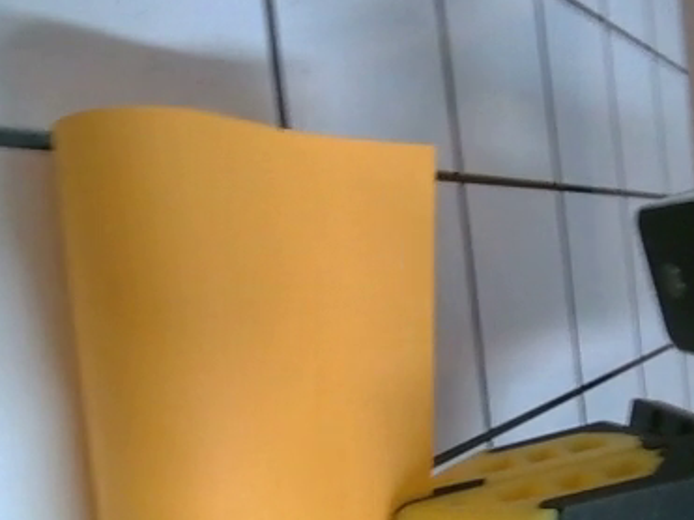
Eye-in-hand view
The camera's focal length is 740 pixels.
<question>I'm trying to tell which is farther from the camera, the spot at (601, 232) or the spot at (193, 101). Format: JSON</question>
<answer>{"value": "spot at (601, 232)"}</answer>
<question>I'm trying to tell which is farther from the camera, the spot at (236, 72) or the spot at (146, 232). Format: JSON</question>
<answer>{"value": "spot at (236, 72)"}</answer>
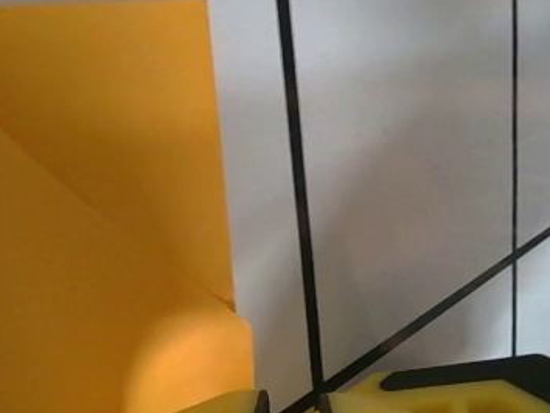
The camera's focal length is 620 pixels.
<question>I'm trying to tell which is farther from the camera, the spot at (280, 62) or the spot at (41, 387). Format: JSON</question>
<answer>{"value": "spot at (280, 62)"}</answer>
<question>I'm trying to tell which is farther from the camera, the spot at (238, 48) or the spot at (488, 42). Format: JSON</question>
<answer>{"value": "spot at (488, 42)"}</answer>
